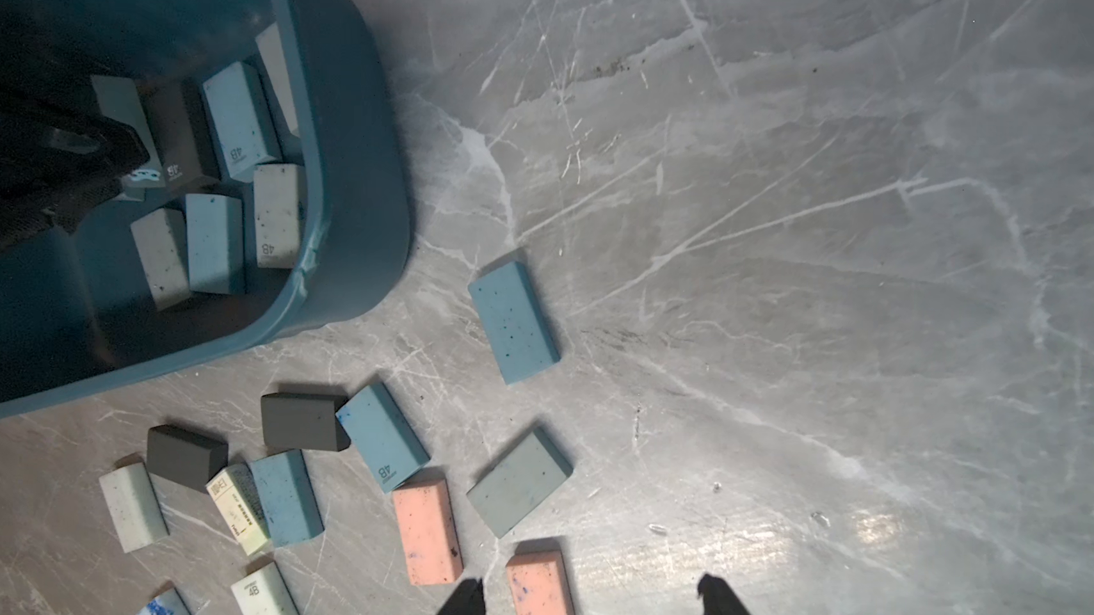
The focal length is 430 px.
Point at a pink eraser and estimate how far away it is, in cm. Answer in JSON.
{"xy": [536, 570], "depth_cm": 19.2}
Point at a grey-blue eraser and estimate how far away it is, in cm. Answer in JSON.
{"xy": [502, 293], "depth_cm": 18.5}
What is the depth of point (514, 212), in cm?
19.0
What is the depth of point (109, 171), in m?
0.186
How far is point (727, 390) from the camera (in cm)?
17.6
